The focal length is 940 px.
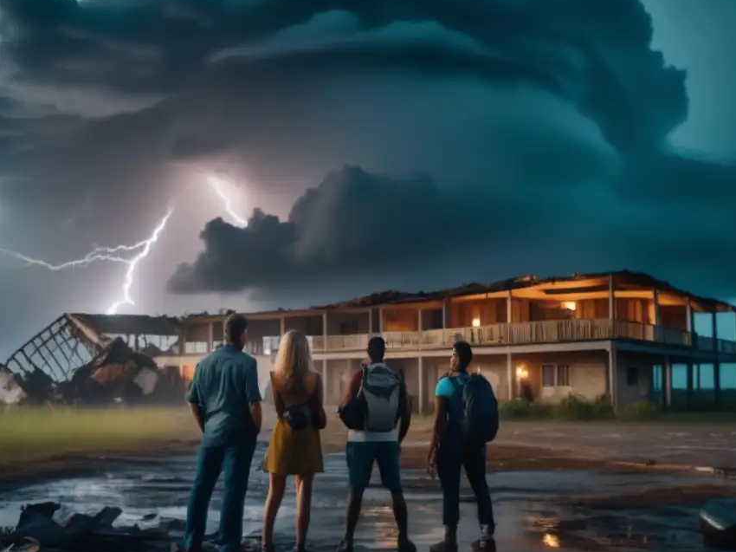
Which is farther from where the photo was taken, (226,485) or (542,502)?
(542,502)

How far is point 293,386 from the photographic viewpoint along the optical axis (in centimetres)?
708

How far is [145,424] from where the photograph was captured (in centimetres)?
3113

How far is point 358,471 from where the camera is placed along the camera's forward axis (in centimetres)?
746

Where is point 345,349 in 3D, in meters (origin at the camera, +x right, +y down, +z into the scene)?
(-1.01, 3.39, 43.40)

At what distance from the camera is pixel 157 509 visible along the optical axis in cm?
1051

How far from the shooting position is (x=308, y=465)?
704 cm

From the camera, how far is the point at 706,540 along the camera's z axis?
791 centimetres

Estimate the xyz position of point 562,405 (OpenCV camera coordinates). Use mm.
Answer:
(6940, 4610, 33634)

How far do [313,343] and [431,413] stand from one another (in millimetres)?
9463

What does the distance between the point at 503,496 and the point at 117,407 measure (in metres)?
34.6

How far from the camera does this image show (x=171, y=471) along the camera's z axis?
613 inches

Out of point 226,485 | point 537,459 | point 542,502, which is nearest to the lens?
point 226,485

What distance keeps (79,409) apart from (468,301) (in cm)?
1768

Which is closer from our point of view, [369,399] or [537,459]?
[369,399]

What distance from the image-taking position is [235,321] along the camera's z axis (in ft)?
24.1

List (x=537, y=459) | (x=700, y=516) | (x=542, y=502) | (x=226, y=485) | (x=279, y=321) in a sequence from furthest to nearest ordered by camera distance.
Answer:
(x=279, y=321), (x=537, y=459), (x=542, y=502), (x=700, y=516), (x=226, y=485)

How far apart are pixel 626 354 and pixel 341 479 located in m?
27.0

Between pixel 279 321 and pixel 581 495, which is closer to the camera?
pixel 581 495

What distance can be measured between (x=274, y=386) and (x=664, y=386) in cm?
3532

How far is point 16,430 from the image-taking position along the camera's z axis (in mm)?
26979

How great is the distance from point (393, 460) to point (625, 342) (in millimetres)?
28465

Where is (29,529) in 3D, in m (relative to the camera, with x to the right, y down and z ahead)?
(-2.82, 2.11, 7.86)
